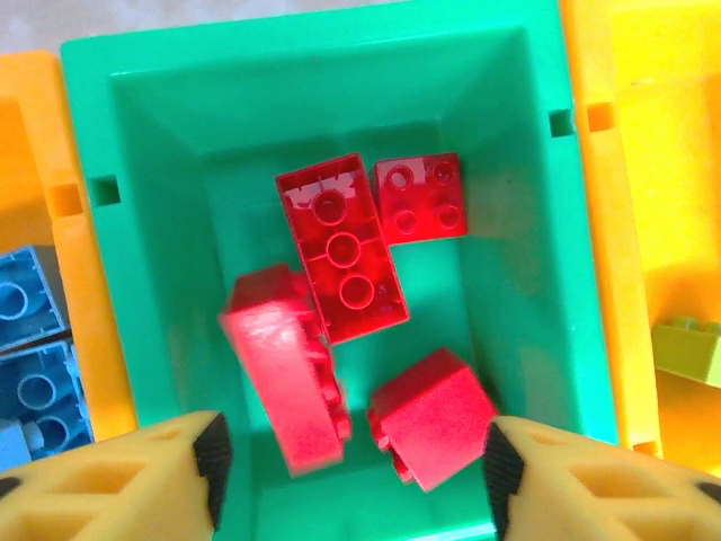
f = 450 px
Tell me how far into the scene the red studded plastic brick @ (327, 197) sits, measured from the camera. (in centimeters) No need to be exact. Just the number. 16
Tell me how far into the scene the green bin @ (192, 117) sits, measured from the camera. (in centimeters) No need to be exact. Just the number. 13
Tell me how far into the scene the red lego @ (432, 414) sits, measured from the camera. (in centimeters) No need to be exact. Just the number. 16
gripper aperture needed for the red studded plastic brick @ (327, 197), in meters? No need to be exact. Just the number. 0.03
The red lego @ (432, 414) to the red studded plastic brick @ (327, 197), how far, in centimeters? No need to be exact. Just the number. 9
